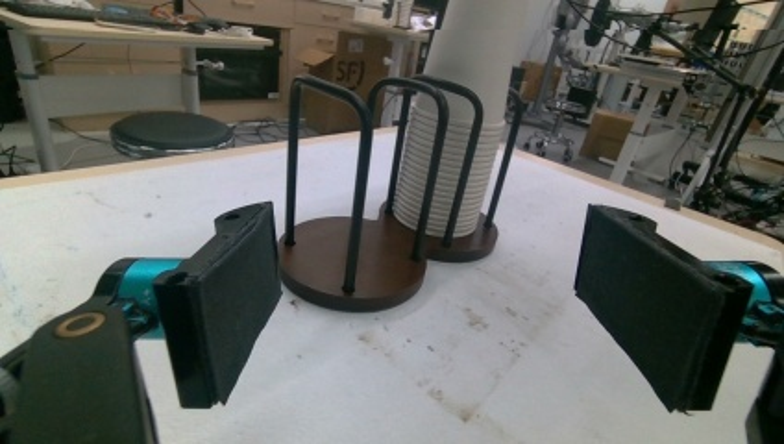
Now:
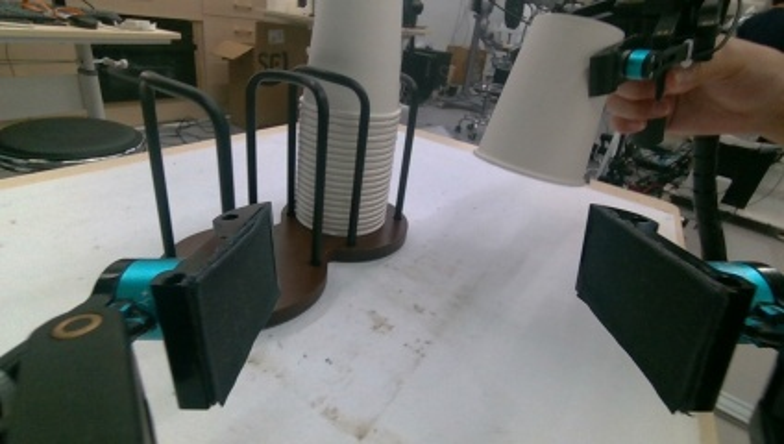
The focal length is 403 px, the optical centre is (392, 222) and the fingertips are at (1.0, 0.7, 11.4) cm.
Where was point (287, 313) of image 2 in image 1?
[391, 301]
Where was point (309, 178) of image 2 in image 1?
[415, 180]
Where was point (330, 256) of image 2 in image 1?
[426, 254]
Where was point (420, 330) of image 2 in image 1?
[514, 332]
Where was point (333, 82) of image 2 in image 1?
[450, 91]
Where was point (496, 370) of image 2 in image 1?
[591, 379]
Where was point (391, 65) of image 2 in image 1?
[502, 78]
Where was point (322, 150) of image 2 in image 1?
[437, 155]
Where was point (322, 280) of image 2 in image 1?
[421, 275]
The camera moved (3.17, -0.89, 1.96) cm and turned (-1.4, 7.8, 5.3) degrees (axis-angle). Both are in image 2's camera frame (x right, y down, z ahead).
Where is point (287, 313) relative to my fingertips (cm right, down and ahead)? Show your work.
Match in image 1: (391, 301)
Lens distortion: small
Corrected for the turn = (391, 301) rotated by (1.4, -7.8, -5.3) degrees = (343, 294)
Parallax in x = 343 − 287 = 56 px
Pixels from centre = 343 − 392 = -49 px
Depth = (focal length × move right − pixels from centre × move ahead) ÷ parallax = (403 × 3.17 − (-49) × 1.96) ÷ 56 = (1277.51 − (-96.04)) ÷ 56 = 1373.55 ÷ 56 = 24.5 cm
Right of the camera = (x − centre x) × depth ÷ focal length = (287 − 392) × 24.5 ÷ 403 = -6.4 cm
Down from the camera = (y − centre y) × depth ÷ focal length = (313 − 222) × 24.5 ÷ 403 = 5.5 cm
Offset = (right, down, depth) − fingertips = (-6.4, 5.5, 24.5) − (1.0, 0.7, 11.4) = (-7.4, 4.8, 13.1) cm
If I closed now, would that point be between the fingertips? no
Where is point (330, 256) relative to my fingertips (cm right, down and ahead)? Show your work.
Match in image 1: (426, 254)
Lens distortion: small
Corrected for the turn = (426, 254) rotated by (1.4, -7.8, -5.3) degrees = (373, 243)
Parallax in x = 373 − 330 = 43 px
Pixels from centre = 373 − 392 = -19 px
Depth = (focal length × move right − pixels from centre × move ahead) ÷ parallax = (403 × 3.17 − (-19) × 1.96) ÷ 43 = (1277.51 − (-37.24)) ÷ 43 = 1314.75 ÷ 43 = 30.6 cm
Right of the camera = (x − centre x) × depth ÷ focal length = (330 − 392) × 30.6 ÷ 403 = -4.7 cm
Down from the camera = (y − centre y) × depth ÷ focal length = (256 − 222) × 30.6 ÷ 403 = 2.6 cm
Offset = (right, down, depth) − fingertips = (-4.7, 2.6, 30.6) − (1.0, 0.7, 11.4) = (-5.7, 1.9, 19.2) cm
If I closed now, would that point be between the fingertips? no
